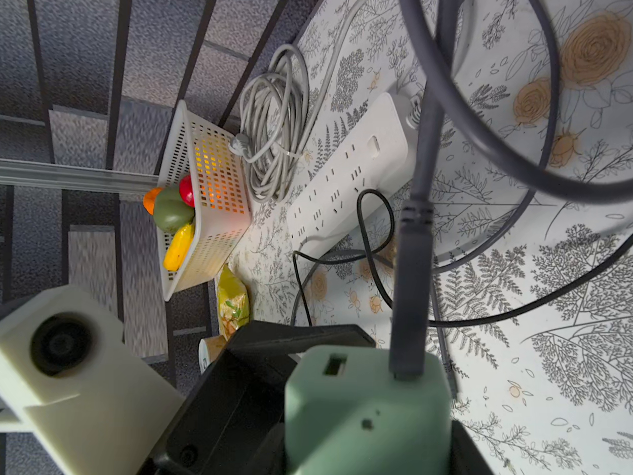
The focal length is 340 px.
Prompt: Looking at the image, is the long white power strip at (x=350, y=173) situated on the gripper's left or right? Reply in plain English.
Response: Relative to the gripper, the long white power strip at (x=350, y=173) is on the left.

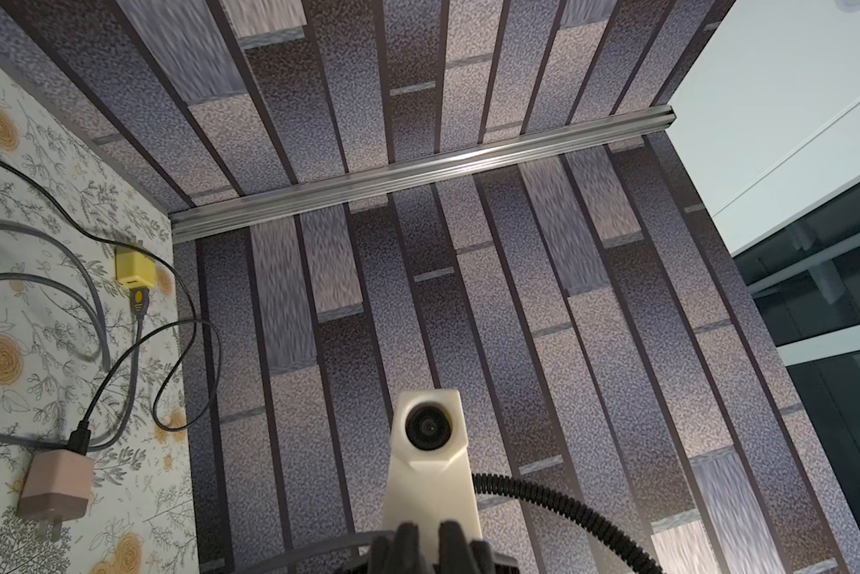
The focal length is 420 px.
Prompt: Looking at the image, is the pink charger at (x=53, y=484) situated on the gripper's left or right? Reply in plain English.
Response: Relative to the gripper, the pink charger at (x=53, y=484) is on the left.

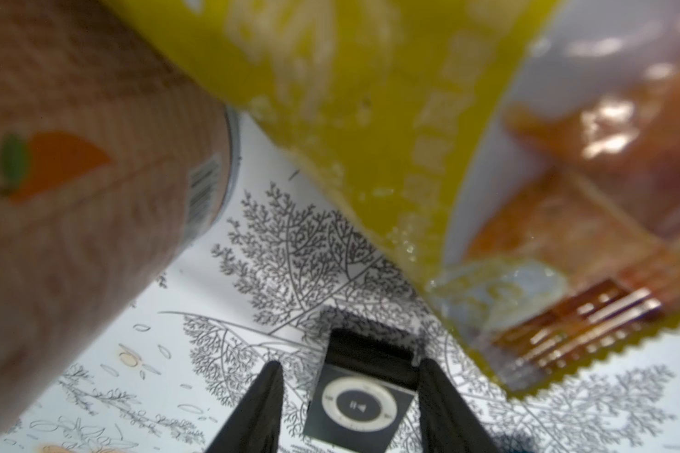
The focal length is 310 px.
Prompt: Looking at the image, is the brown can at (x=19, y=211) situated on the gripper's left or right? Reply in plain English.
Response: Relative to the gripper, the brown can at (x=19, y=211) is on the left.

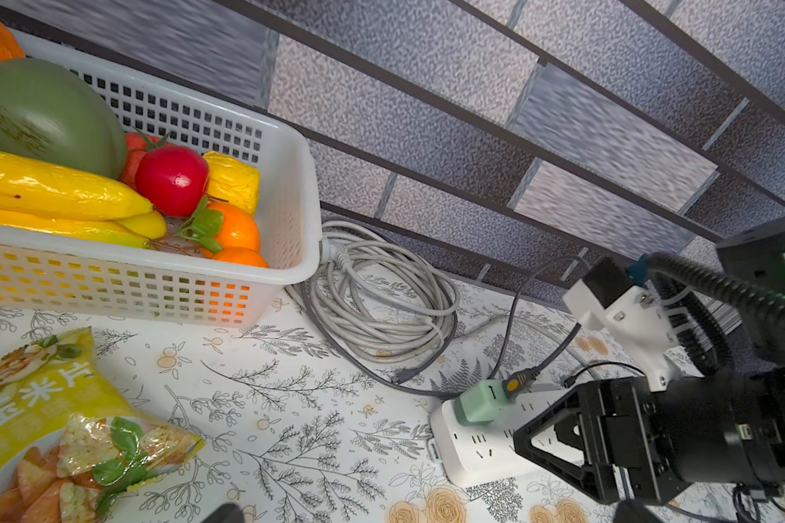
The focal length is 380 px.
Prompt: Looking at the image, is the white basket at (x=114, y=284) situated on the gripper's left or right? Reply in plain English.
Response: Relative to the gripper, the white basket at (x=114, y=284) is on the left.

